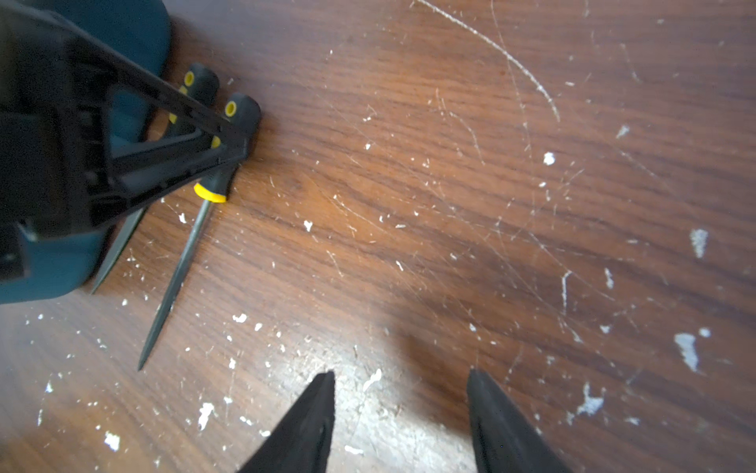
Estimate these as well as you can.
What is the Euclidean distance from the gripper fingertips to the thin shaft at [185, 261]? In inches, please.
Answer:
6.5
